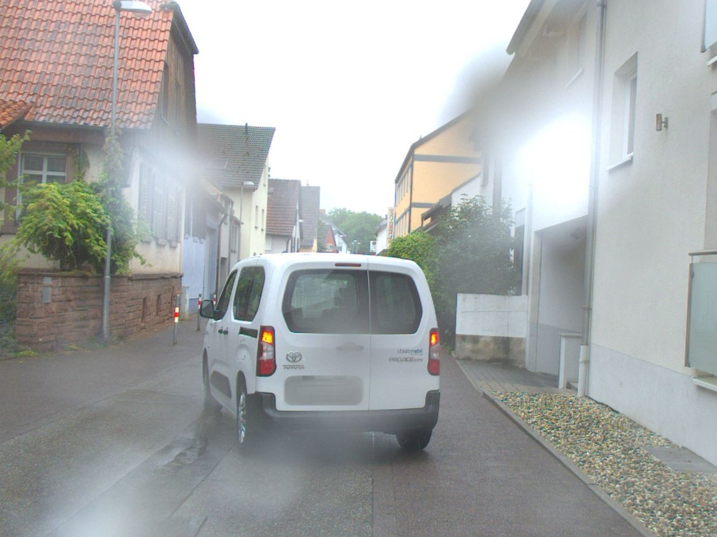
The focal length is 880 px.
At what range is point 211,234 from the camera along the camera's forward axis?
1621 inches

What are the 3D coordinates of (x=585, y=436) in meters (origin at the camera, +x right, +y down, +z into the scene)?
(2.36, 1.66, 8.96)

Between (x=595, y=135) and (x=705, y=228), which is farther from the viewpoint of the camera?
(x=595, y=135)

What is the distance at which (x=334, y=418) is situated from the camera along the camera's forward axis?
7392 millimetres

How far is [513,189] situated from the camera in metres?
22.2

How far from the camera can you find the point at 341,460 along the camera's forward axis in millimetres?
7377

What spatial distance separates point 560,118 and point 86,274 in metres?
9.22

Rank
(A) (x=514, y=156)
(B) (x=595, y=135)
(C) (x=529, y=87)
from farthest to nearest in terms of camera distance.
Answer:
(A) (x=514, y=156) > (C) (x=529, y=87) > (B) (x=595, y=135)

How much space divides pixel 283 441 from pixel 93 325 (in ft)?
35.3

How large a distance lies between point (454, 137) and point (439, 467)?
1842 inches

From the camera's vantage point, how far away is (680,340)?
8.74 meters

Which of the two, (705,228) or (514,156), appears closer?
(705,228)

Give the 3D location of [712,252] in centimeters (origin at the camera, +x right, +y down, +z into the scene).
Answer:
(316, -14, 764)

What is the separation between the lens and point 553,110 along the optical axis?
16948 mm

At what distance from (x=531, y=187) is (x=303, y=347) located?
12.3 meters

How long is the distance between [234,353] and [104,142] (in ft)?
39.6

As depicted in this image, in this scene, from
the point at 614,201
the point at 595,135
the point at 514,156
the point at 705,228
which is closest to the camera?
the point at 705,228

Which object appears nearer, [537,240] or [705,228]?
[705,228]

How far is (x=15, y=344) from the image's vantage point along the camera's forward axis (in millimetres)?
15050

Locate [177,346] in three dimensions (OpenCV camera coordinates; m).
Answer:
(-3.81, 1.57, 18.74)

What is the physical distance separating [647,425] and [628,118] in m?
4.30

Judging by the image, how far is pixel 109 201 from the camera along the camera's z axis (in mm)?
17108

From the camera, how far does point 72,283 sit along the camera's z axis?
16.2 m
